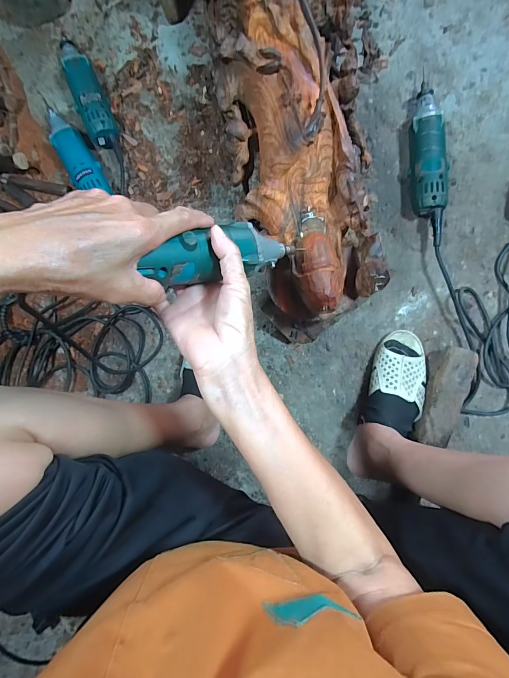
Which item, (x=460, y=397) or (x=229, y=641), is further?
(x=460, y=397)

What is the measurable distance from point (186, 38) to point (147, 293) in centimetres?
63.4

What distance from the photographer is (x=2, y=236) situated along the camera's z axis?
19.4 cm

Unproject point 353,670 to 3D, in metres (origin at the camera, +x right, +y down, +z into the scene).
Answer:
(0.051, 0.171, 0.175)

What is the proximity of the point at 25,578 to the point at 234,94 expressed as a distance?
1.954ft

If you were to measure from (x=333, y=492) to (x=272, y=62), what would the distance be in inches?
19.85

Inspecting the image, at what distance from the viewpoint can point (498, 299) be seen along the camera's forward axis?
1.875 ft

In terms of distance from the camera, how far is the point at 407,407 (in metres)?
0.54

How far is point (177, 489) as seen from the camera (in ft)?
1.17

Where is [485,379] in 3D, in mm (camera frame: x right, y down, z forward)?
(386, 68, 569)

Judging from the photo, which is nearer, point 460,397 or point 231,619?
point 231,619

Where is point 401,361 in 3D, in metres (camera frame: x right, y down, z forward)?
(0.238, 0.036, 0.553)

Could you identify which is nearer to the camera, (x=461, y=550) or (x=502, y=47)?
(x=461, y=550)

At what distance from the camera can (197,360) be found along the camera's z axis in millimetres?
281

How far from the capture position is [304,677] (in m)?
0.18

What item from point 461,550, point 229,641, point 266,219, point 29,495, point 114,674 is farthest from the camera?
point 266,219

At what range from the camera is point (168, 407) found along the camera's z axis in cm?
47.0

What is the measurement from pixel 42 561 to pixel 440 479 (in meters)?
0.37

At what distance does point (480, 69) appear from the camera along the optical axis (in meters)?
0.57

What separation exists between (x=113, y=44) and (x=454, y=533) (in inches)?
36.24

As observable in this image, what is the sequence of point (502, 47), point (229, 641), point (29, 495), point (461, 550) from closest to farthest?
point (229, 641)
point (29, 495)
point (461, 550)
point (502, 47)

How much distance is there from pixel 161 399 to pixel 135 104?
1.811 feet

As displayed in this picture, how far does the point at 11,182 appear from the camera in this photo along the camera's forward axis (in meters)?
0.63
